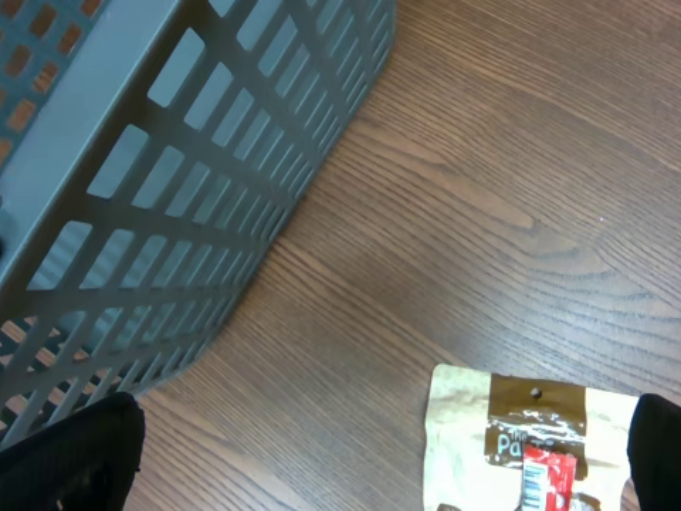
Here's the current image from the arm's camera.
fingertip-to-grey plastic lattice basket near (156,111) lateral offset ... left: 73 mm
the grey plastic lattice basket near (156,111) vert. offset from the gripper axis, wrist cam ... up: 49 mm
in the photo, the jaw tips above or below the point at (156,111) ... below
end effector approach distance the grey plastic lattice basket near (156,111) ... 85 mm
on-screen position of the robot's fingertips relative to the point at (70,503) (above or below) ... above
